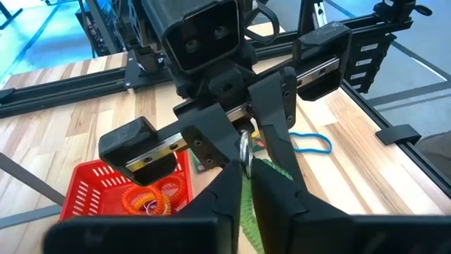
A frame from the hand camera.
Is the red basket at (99,184) positioned less than 10 cm from the arm's fingertips?
A) Yes B) No
B
Is the orange coil at (135,192) to the gripper's left or to its right?
A) left B) right
A
how far forward must the claw go to be level with the orange coil at (135,192)
A) 4.0 cm B) 15.3 cm C) 7.9 cm D) 29.8 cm
B
